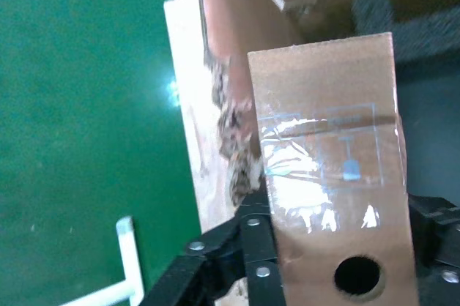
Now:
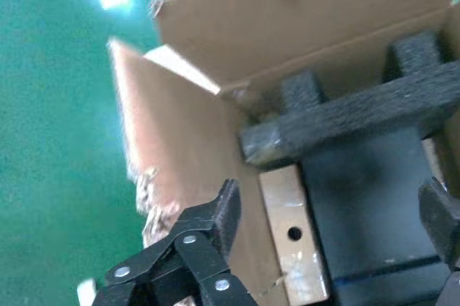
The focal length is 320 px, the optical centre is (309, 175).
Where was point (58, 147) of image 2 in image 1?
[115, 84]
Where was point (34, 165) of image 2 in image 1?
[93, 102]
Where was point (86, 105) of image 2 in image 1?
[142, 42]
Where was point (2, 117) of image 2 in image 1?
[63, 54]
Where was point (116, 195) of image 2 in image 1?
[169, 133]
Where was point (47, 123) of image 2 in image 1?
[105, 60]
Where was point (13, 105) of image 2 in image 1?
[73, 42]
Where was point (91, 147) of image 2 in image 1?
[146, 85]
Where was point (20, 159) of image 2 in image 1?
[79, 95]
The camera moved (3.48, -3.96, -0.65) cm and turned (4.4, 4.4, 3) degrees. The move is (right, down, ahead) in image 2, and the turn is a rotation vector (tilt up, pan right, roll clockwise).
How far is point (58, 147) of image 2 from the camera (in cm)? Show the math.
In image 1: (115, 84)
Lens distortion: small
With the camera's turn undone = (115, 84) rotated by (-4.4, -4.4, -3) degrees = (80, 117)
Disparity in y = 117 - 147 = -30 px
Pixels from centre = 117 - 175 = -58 px
Depth = (focal length * move down - pixels from centre * move ahead) / disparity = (320 * (-3.96) - (-58) * (-0.65)) / (-30) = (-1267.2 - 37.7) / (-30) = -1304.9 / (-30) = 43.5 cm
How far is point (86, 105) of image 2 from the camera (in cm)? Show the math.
In image 1: (142, 42)
Lens distortion: small
With the camera's turn undone = (142, 42) rotated by (-4.4, -4.4, -3) degrees = (108, 74)
Disparity in y = 74 - 105 = -31 px
Pixels from centre = 74 - 175 = -101 px
Depth = (focal length * move down - pixels from centre * move ahead) / disparity = (320 * (-3.96) - (-101) * (-0.65)) / (-31) = (-1267.2 - 65.65) / (-31) = -1332.85 / (-31) = 43.0 cm
